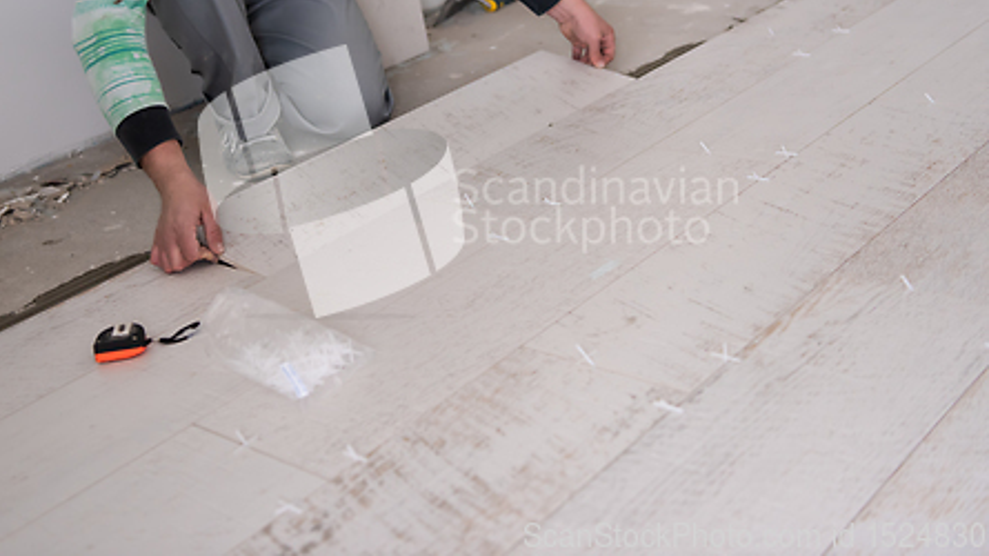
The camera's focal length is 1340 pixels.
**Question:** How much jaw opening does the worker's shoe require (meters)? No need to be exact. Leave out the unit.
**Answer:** 0.1

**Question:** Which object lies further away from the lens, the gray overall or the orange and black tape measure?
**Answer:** gray overall

